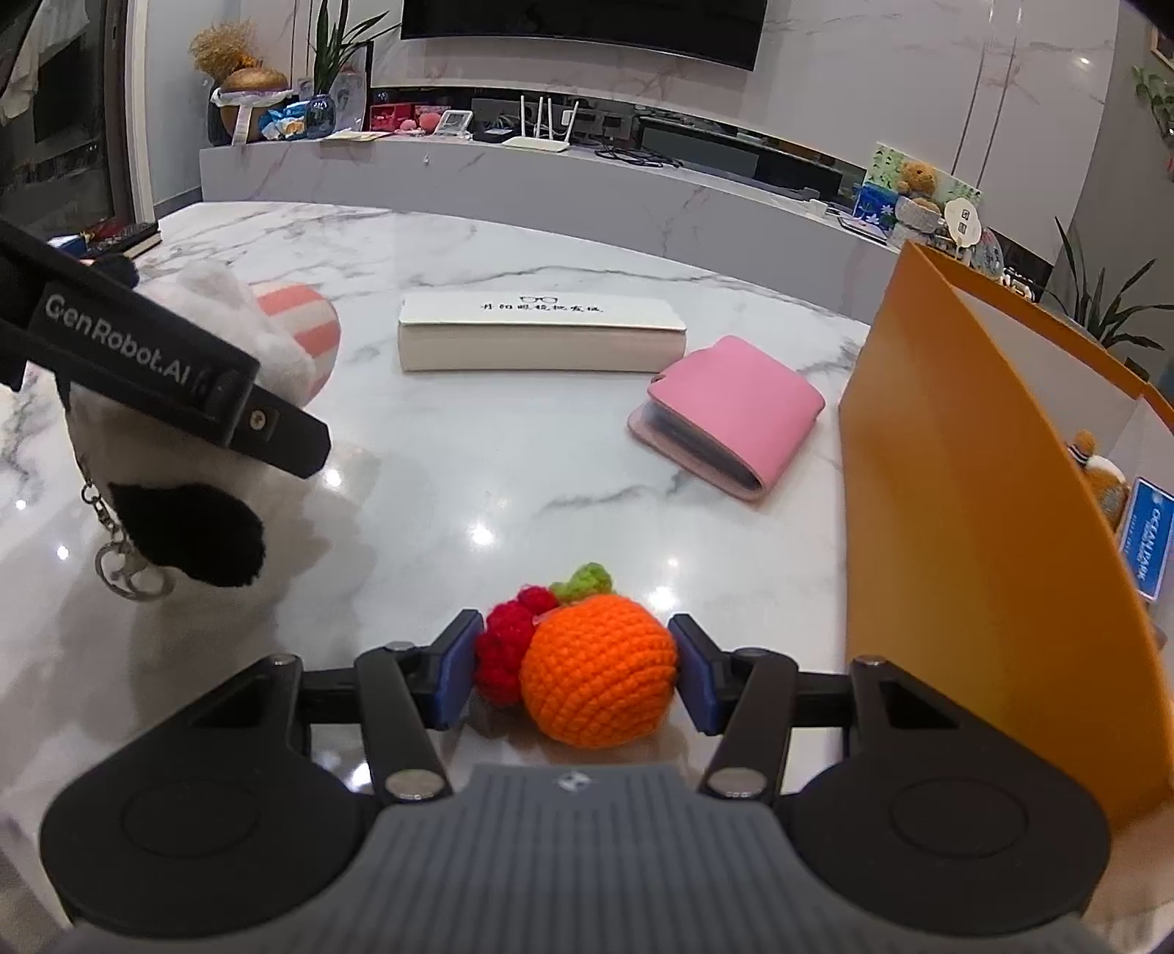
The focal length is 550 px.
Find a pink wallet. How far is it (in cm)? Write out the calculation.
Location: (727, 412)
Edges: (664, 371), (794, 454)
Size in the image = √((794 - 664)² + (454 - 371)²) = 154 px
Real size ≈ 7.0 cm
Depth = focal length · real size / size in the image = 550 · 7.0 / 154 = 25.0 cm
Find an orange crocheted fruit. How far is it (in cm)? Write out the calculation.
Location: (601, 660)
Edges: (531, 642), (668, 703)
Size in the image = √((668 - 531)² + (703 - 642)²) = 150 px
Real size ≈ 3.2 cm
Depth = focal length · real size / size in the image = 550 · 3.2 / 150 = 11.7 cm
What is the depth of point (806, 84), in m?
1.188
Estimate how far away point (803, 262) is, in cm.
135.9
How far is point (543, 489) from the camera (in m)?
0.217
